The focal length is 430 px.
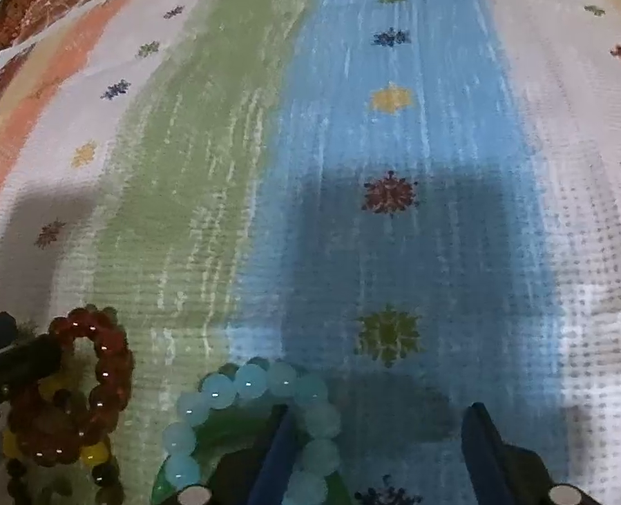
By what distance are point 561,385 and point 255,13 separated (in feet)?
0.987

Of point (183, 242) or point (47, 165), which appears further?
point (47, 165)

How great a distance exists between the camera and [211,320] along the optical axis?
15.8 cm

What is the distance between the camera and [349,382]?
0.133 metres

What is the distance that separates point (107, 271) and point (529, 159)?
194mm

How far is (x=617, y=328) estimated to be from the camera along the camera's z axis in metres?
0.115

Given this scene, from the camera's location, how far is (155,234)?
18.9 cm

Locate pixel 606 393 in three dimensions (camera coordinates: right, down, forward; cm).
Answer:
(9.4, 4.3, 10.6)

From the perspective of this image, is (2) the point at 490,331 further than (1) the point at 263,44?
No

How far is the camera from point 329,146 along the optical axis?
187mm

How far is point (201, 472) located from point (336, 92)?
17.9 cm

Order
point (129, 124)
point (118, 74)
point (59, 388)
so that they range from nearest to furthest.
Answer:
point (59, 388)
point (129, 124)
point (118, 74)

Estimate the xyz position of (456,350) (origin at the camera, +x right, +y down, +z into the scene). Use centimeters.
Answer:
(4.7, 3.1, 12.8)

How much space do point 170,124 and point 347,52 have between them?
0.107m

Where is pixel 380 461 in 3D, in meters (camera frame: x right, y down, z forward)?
(0.020, 0.064, 0.118)

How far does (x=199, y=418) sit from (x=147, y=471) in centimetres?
3.5

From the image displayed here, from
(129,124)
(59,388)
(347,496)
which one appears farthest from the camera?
(129,124)

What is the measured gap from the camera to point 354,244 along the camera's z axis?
15.8cm

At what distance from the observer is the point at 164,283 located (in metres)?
0.173

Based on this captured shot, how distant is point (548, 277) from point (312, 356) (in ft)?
0.286

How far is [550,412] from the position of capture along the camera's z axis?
0.360 ft

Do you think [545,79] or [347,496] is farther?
[545,79]

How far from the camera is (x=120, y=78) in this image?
0.926 ft
